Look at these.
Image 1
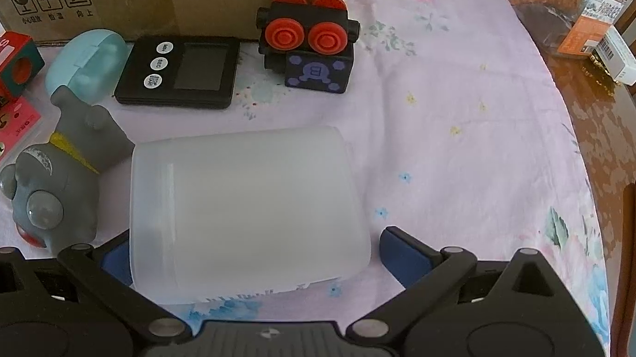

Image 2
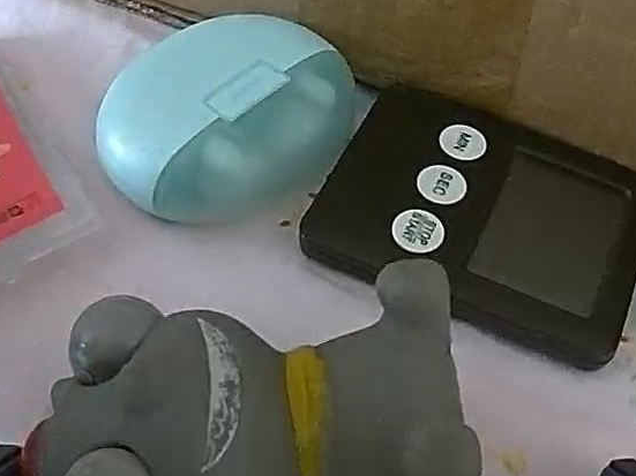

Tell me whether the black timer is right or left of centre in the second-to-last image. left
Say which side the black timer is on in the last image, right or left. right
